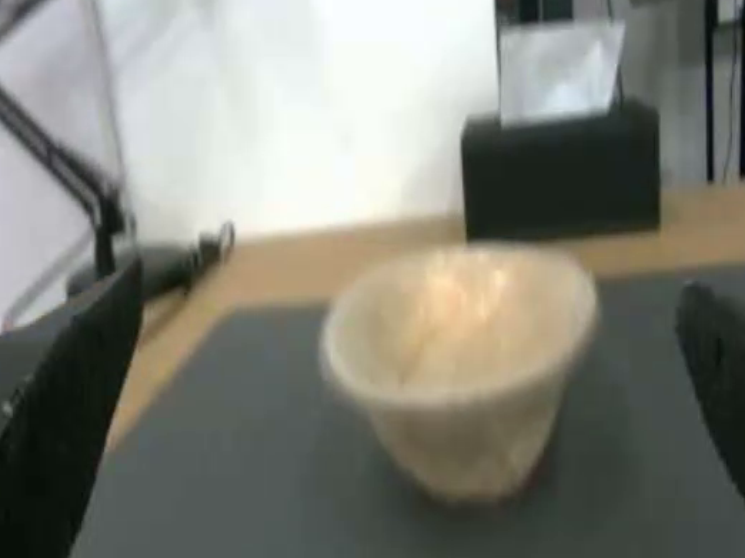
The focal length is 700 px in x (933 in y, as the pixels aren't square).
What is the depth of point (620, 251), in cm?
66.2
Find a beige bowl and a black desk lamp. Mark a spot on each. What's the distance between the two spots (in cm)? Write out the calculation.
Beige bowl: at (453, 344), depth ≈ 43.6 cm
Black desk lamp: at (186, 266), depth ≈ 78.9 cm
Gap in the image plane ≈ 25.7 cm
Depth gap = 78.9 - 43.6 = 35.3 cm
Distance = sqrt(gap in the image plane^2 + depth gap^2) = sqrt(25.7^2 + 35.3^2) = 43.7 cm
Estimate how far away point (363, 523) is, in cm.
37.4
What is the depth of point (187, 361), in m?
0.598
